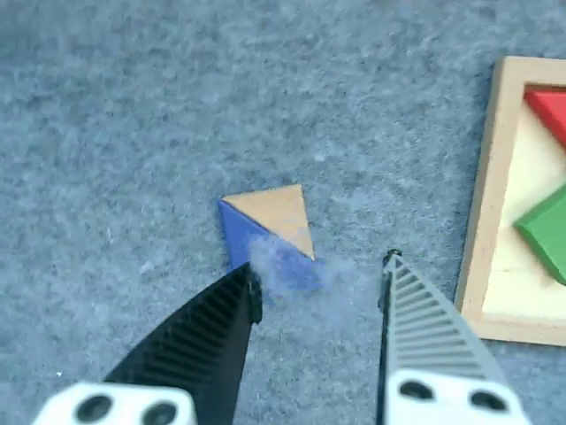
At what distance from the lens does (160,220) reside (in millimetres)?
179

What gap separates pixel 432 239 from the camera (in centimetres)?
17.8

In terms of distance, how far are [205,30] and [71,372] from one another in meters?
0.169

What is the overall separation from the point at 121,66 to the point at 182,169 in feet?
0.161

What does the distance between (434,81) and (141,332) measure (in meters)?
0.172

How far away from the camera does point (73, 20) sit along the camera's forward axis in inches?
6.53

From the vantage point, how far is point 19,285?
186 mm

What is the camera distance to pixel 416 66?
0.542ft

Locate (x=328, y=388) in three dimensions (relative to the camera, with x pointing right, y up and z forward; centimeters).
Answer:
(2.2, -8.4, 19.3)

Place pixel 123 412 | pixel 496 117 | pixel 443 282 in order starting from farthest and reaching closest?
pixel 443 282, pixel 496 117, pixel 123 412

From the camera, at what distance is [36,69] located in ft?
0.556

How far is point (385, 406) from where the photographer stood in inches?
2.87

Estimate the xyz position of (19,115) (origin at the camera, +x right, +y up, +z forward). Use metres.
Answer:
(-0.114, 0.042, 0.173)

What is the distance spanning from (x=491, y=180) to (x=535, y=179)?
23 millimetres

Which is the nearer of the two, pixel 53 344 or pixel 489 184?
pixel 489 184

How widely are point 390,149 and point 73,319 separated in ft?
0.538

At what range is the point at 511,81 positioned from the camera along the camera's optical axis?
0.158m

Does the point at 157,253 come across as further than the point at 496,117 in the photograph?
Yes

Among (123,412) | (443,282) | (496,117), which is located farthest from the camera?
(443,282)

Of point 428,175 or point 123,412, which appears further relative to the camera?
point 428,175

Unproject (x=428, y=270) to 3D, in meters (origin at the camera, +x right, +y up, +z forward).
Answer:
(0.066, -0.026, 0.181)

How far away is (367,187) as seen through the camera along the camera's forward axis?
0.173 m

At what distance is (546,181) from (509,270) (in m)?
0.041
